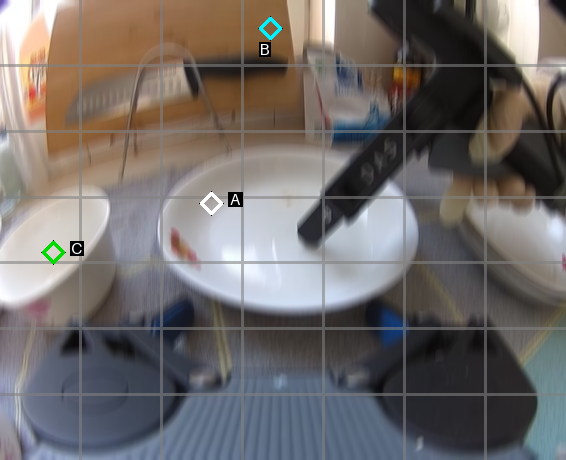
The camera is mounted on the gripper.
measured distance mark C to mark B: 0.367 m
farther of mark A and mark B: mark B
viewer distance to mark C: 0.156 m
